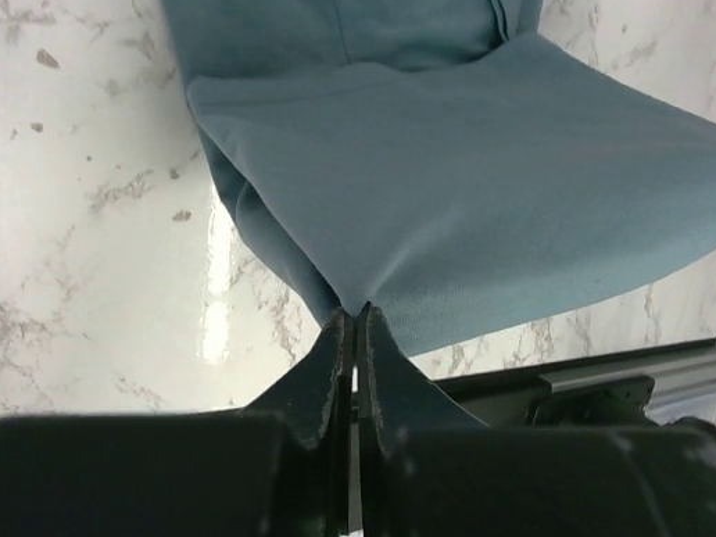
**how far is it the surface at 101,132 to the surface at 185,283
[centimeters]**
10.0 cm.

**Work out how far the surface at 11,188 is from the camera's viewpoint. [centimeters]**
27.5 cm.

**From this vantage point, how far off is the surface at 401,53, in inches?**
13.3 in.

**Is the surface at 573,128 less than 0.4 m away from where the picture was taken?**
Yes.

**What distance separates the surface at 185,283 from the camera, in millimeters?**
337 mm.

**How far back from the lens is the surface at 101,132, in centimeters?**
28.5 cm.

